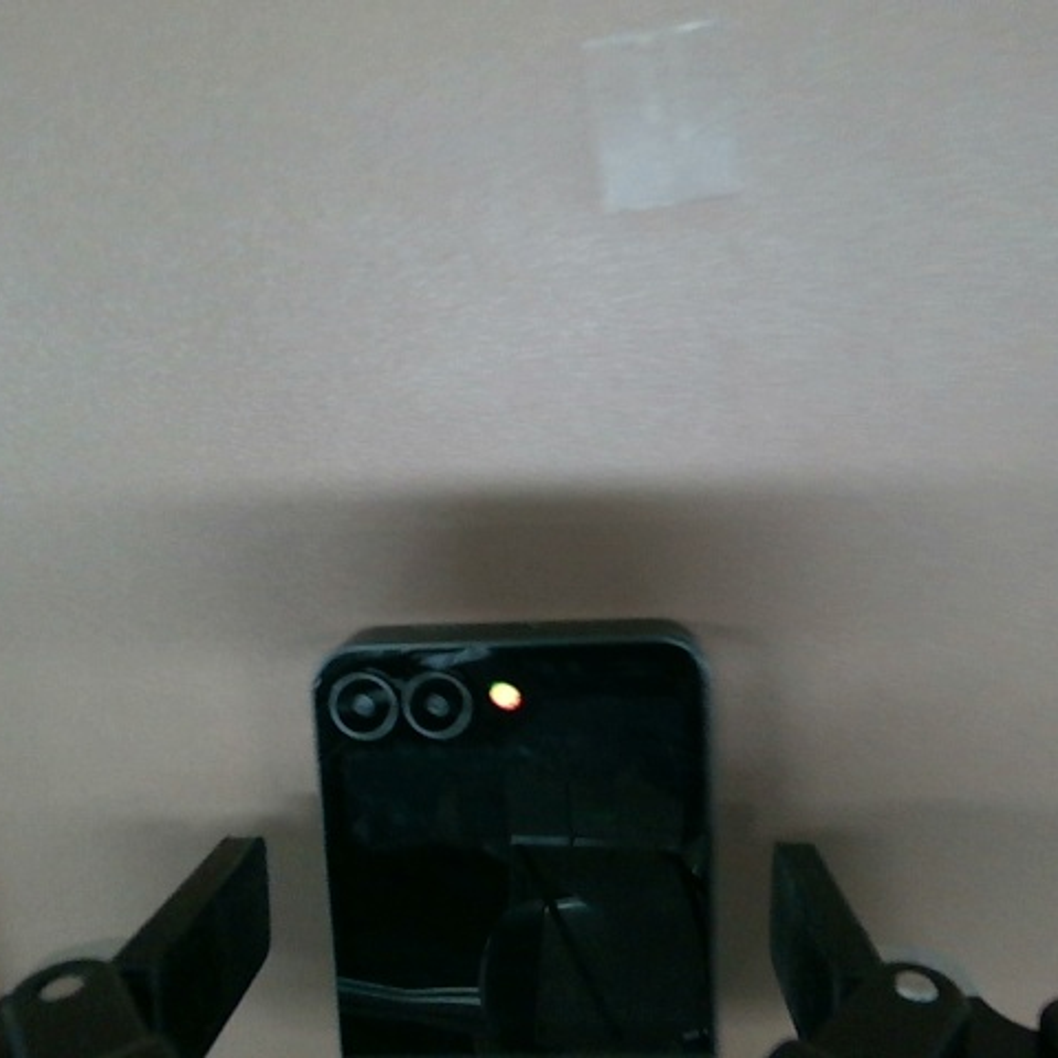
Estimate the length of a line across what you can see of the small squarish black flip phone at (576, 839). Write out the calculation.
Actual size ≈ 6.7 cm
Edge pixels: (325, 844), (713, 837)
Size in pixels = √((713 − 325)² + (844 − 837)²) = 388 px
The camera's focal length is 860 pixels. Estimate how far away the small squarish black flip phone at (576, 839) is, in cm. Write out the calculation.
Distance from the camera = focal length × actual size ÷ size in pixels = 860 × 6.7 ÷ 388 = 14.9 cm
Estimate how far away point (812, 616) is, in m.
0.16
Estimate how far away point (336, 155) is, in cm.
15.4
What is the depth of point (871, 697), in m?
0.16
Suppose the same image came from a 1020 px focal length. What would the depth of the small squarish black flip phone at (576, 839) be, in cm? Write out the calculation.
Distance from the camera = focal length × actual size ÷ size in pixels = 1020 × 6.7 ÷ 388 = 17.6 cm
